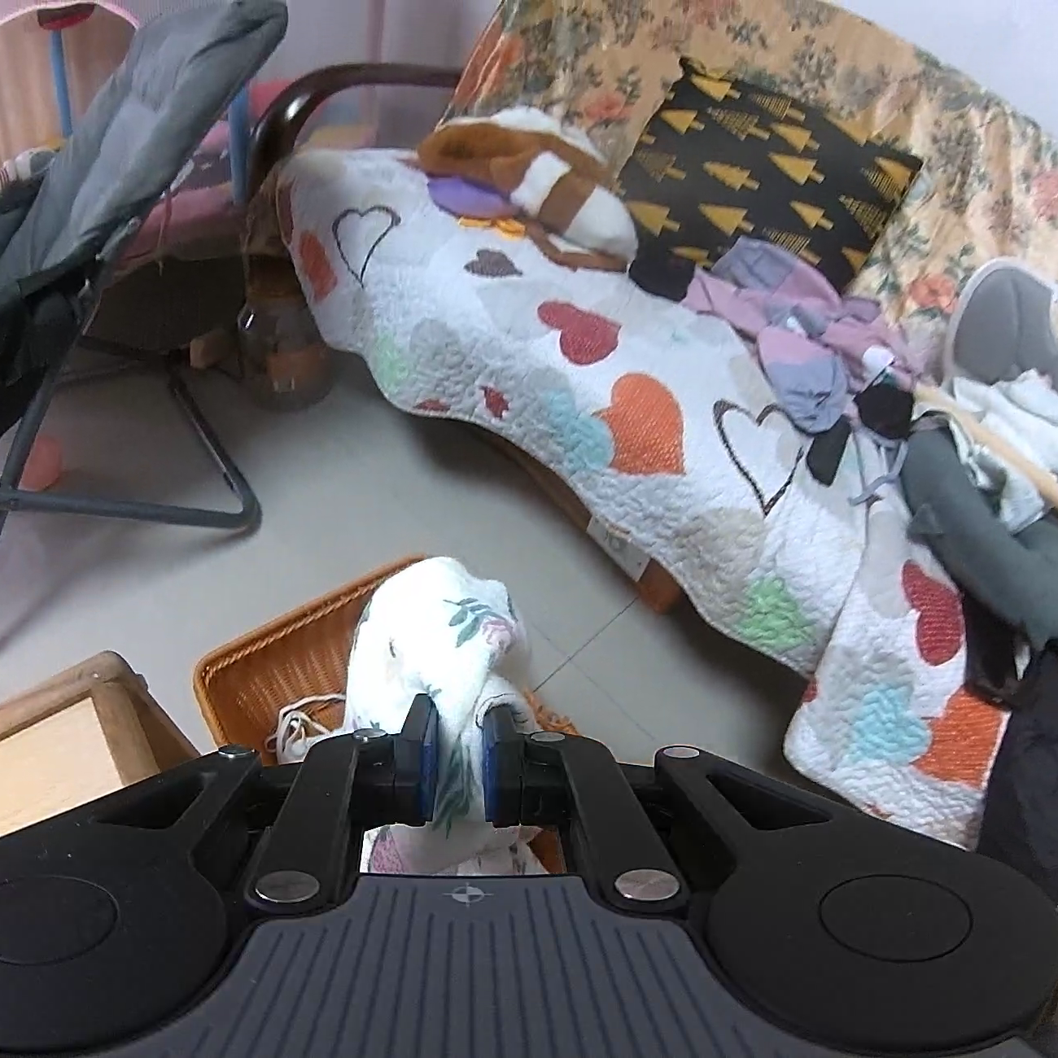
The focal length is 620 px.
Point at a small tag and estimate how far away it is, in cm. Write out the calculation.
Location: (629, 567)
Opposite edges: (590, 519), (643, 571)
Size in pixels = √((643 - 590)² + (571 - 519)²) = 74 px
Physical size ≈ 11.6 cm
Distance = focal length × physical size / size in pixels = 620 × 11.6 / 74 = 97.2 cm
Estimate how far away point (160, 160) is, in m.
0.443
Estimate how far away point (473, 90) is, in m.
0.942
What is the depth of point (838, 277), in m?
0.665
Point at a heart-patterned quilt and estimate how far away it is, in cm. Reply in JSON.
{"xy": [638, 398], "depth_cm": 57.5}
